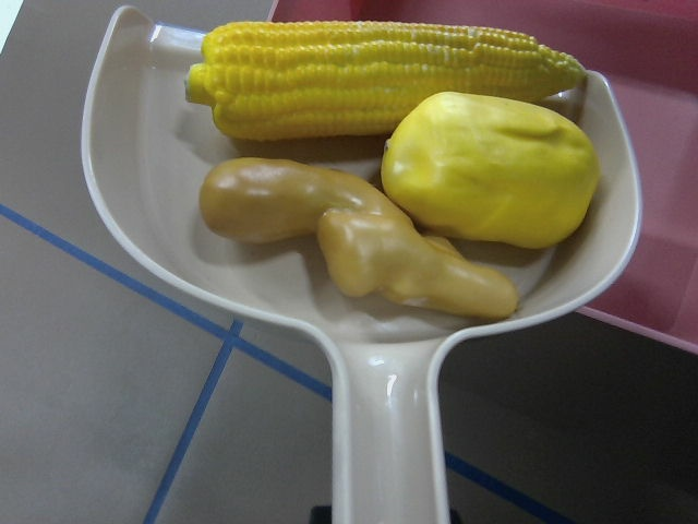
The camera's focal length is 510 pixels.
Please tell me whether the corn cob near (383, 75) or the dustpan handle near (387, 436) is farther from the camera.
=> It would be the corn cob.
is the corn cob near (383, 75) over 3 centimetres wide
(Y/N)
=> Y
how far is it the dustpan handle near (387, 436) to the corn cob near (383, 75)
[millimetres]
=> Close to 147 millimetres.
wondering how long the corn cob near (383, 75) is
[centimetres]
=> Around 17.7 centimetres, longest side.
